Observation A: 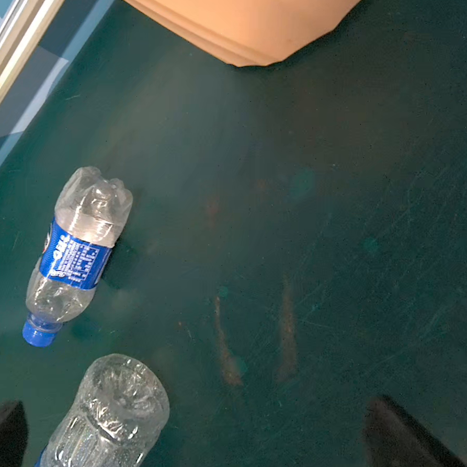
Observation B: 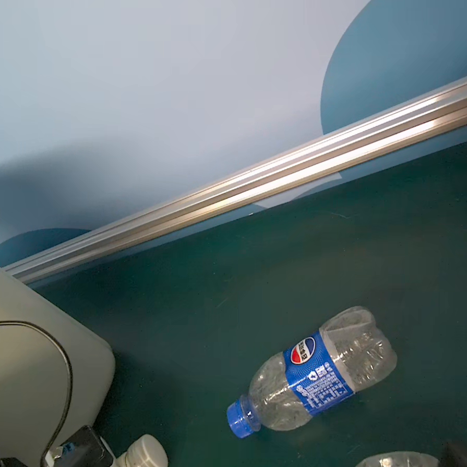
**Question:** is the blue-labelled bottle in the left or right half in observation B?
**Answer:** right

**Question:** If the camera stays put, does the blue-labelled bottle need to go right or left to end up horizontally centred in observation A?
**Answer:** right

